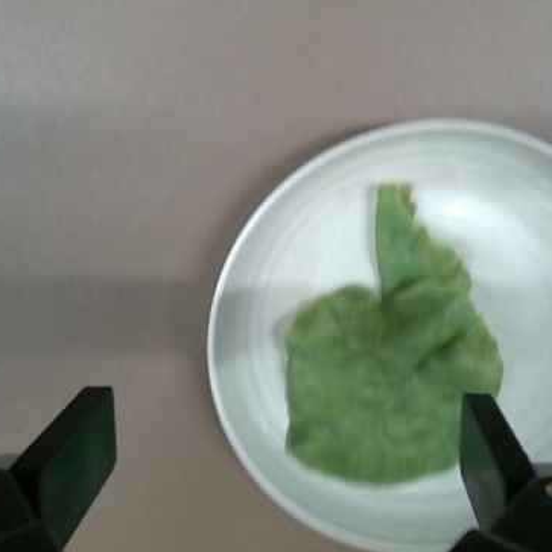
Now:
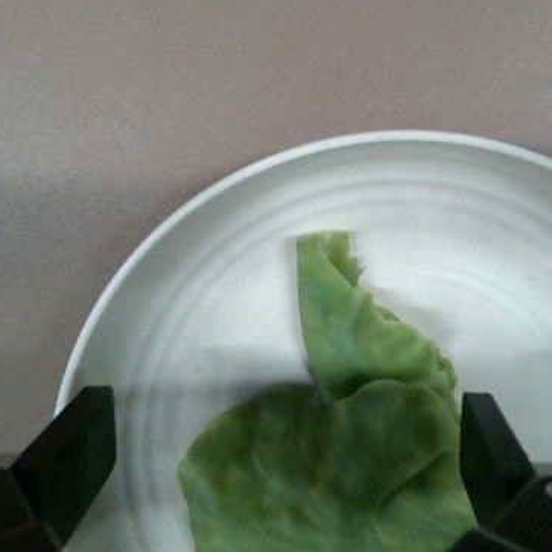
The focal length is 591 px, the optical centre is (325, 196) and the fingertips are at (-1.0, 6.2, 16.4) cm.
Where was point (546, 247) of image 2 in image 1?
[539, 204]
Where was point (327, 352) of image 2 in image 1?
[392, 261]
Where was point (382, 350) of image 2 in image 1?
[429, 263]
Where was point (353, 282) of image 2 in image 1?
[412, 217]
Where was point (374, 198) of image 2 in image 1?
[430, 163]
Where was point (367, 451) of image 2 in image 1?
[413, 327]
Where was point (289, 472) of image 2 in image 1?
[360, 338]
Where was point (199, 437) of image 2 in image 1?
[300, 314]
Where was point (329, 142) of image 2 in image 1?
[405, 126]
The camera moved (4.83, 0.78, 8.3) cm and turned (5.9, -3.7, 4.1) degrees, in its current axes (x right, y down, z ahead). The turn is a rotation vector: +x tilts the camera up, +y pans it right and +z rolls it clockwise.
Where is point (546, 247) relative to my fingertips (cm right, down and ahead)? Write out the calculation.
Same point in image 1: (539, 204)
Lens distortion: small
Without the rotation = (539, 204) rotated by (-5.9, 3.7, -4.1) degrees = (587, 249)
Disparity in x = 587 - 546 = 41 px
Pixels from centre = 587 - 325 = 262 px
Depth = (focal length × move right - pixels from centre × move ahead) / disparity = (591 × 4.83 - 262 × 8.3) / 41 = (2854.53 - 2174.6) / 41 = 679.93 / 41 = 16.6 cm
Right of the camera = (x - centre x) × depth / focal length = (546 - 325) × 16.6 / 591 = 6.2 cm
Down from the camera = (y - centre y) × depth / focal length = (247 - 196) × 16.6 / 591 = 1.4 cm
Offset = (right, down, depth) - fingertips = (6.2, 1.4, 16.6) - (-1.0, 6.2, 16.4) = (7.2, -4.8, 0.2) cm
Between the fingers? no
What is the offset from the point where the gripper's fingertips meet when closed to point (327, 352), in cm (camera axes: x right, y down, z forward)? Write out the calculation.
Same point in image 1: (392, 261)
Lens distortion: small
Without the rotation = (392, 261) rotated by (-5.9, 3.7, -4.1) degrees = (439, 318)
Disparity in x = 439 - 327 = 112 px
Pixels from centre = 439 - 325 = 114 px
Depth = (focal length × move right - pixels from centre × move ahead) / disparity = (591 × 4.83 - 114 × 8.3) / 112 = (2854.53 - 946.2) / 112 = 1908.33 / 112 = 17.0 cm
Right of the camera = (x - centre x) × depth / focal length = (327 - 325) × 17.0 / 591 = 0.1 cm
Down from the camera = (y - centre y) × depth / focal length = (352 - 196) × 17.0 / 591 = 4.5 cm
Offset = (right, down, depth) - fingertips = (0.1, 4.5, 17.0) - (-1.0, 6.2, 16.4) = (1.1, -1.7, 0.6) cm
Between the fingers? maybe
